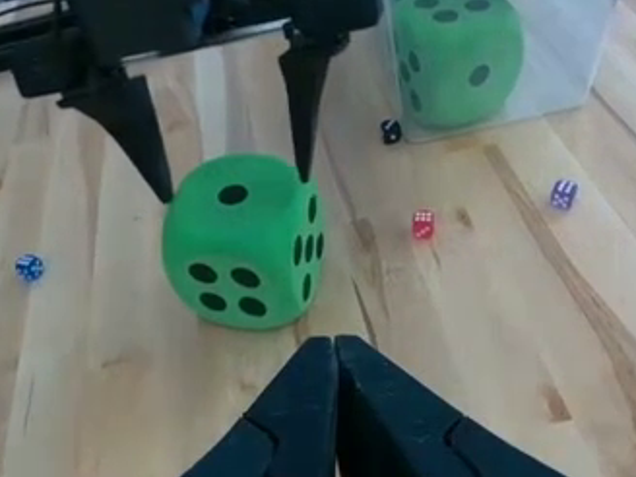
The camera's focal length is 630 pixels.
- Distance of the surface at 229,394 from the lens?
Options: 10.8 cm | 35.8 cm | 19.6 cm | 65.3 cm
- 35.8 cm
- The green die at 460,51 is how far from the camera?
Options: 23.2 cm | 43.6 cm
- 43.6 cm
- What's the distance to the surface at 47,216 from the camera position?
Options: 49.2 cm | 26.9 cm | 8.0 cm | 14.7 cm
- 49.2 cm
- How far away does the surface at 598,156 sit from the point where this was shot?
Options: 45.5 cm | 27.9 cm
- 45.5 cm
